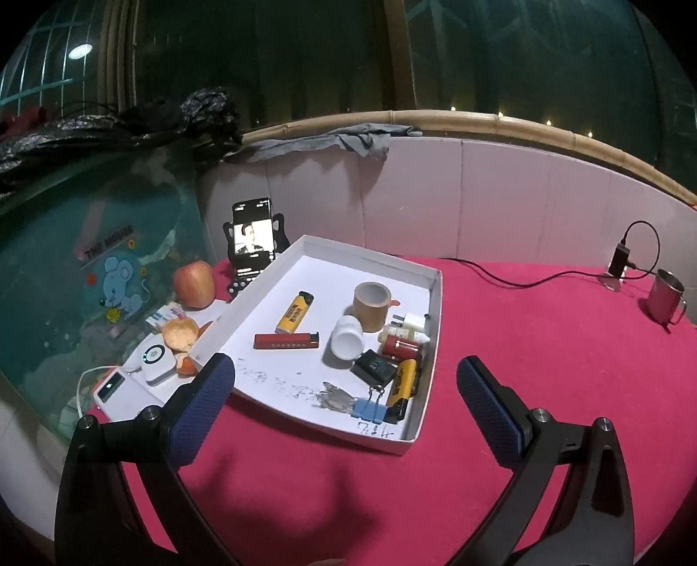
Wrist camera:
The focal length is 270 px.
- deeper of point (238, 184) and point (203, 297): Point (238, 184).
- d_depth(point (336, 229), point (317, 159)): 7.4 cm.
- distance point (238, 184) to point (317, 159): 19.5 cm.
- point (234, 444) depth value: 23.7 cm.
